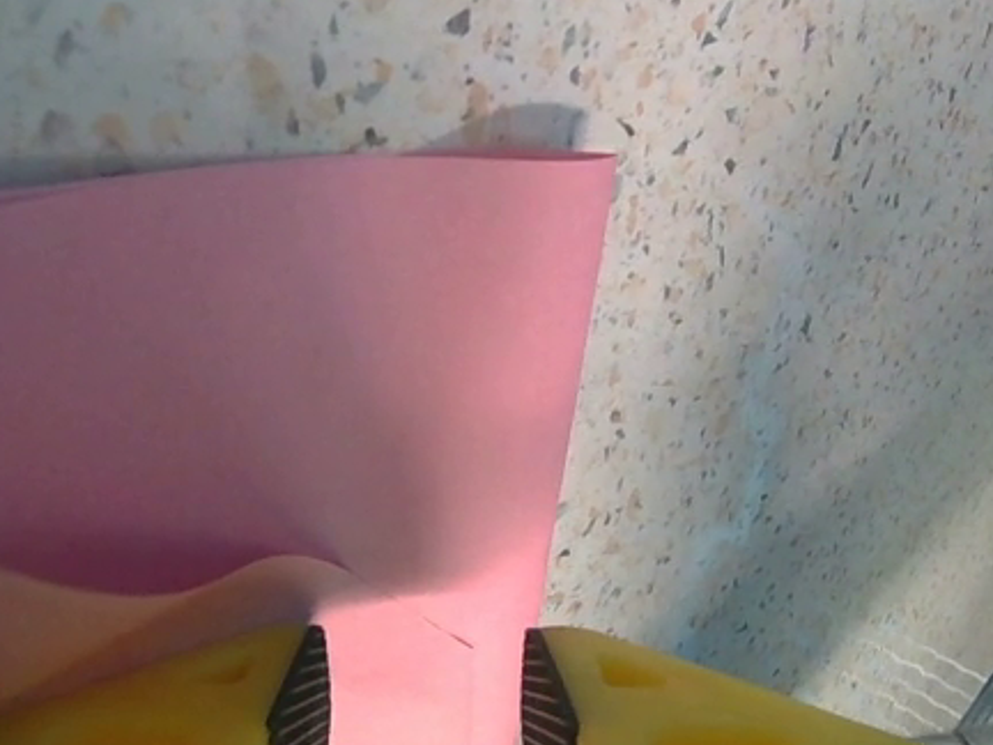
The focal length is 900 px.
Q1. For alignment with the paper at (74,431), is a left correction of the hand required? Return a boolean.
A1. true

